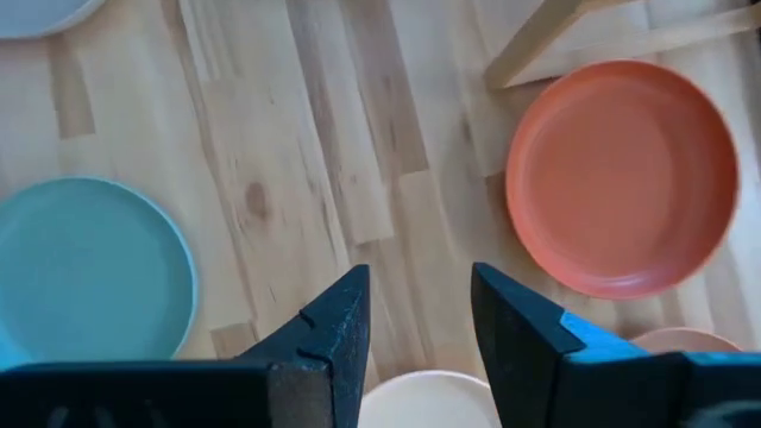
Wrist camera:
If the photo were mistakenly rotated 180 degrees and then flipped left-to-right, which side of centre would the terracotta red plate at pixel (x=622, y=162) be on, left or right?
Right.
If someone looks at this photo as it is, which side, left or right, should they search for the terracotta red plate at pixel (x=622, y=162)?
Right.
